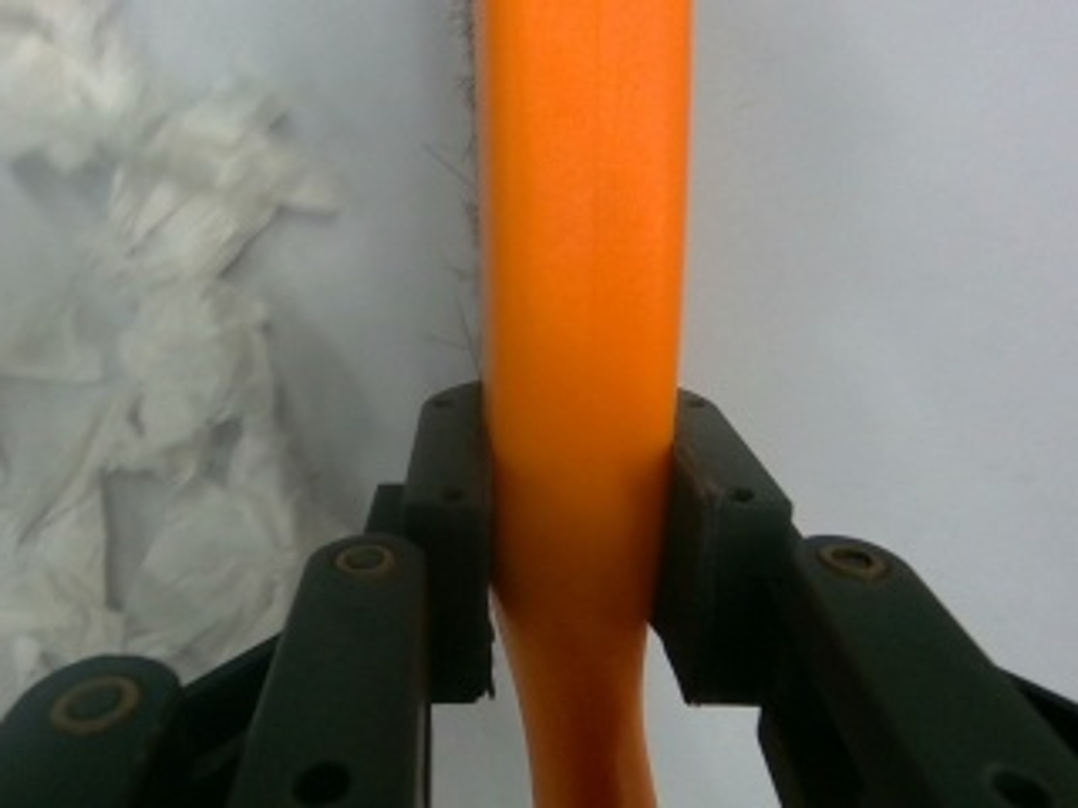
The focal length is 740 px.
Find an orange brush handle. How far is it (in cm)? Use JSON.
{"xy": [581, 58], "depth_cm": 7.4}
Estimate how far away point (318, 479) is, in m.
0.16
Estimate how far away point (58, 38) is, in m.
0.14
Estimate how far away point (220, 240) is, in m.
0.15
